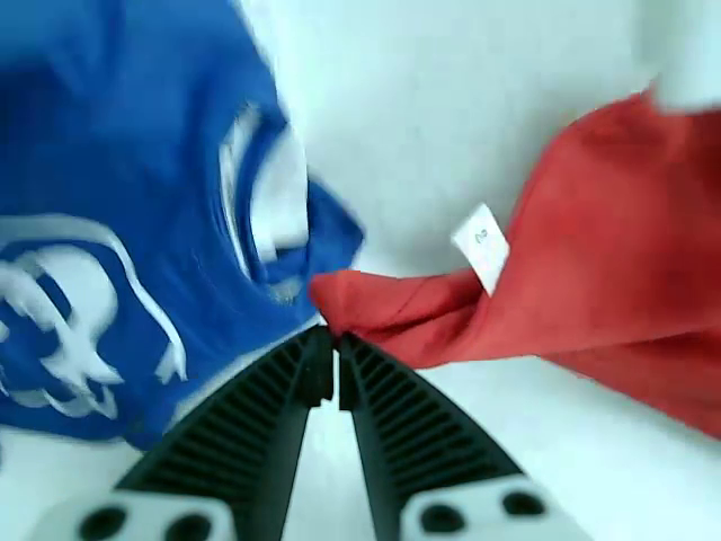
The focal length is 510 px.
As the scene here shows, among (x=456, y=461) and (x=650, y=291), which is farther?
(x=650, y=291)

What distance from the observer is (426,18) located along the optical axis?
0.720ft

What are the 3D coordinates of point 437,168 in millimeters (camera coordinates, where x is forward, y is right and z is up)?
(234, 35, 47)

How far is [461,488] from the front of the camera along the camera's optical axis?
0.079 metres

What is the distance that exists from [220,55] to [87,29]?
0.049 m

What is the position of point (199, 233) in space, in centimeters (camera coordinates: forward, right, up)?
(21.0, -6.6, 1.5)

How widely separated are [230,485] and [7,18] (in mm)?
194

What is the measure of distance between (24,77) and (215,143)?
72 mm

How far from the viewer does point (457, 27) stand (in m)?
0.219

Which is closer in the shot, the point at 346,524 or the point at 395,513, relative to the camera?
the point at 395,513

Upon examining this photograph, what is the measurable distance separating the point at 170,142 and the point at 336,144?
0.072 meters

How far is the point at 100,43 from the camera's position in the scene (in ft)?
0.646

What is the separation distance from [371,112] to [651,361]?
0.159m

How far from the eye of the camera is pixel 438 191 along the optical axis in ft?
0.774

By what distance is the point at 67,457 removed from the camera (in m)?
0.283

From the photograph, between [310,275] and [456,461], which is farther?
[310,275]

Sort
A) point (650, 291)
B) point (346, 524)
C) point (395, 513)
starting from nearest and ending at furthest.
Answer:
point (395, 513)
point (650, 291)
point (346, 524)

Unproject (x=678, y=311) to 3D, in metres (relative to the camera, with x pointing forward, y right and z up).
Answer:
(0.198, 0.123, -0.016)

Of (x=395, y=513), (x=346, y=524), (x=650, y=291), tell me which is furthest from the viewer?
(x=346, y=524)

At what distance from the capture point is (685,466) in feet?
0.826

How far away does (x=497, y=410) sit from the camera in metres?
0.256

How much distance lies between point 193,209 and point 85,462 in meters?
0.171

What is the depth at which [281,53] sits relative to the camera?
0.736 feet
